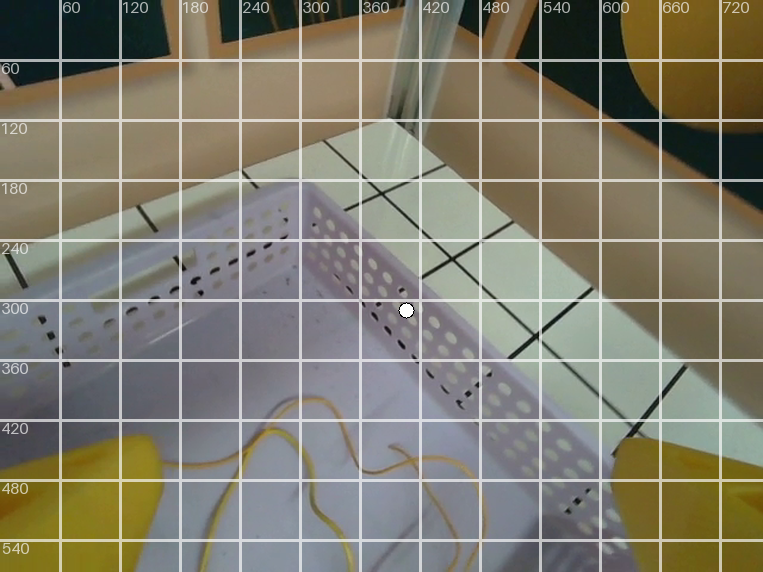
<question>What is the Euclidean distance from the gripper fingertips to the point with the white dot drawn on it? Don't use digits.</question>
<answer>twenty-three centimetres</answer>
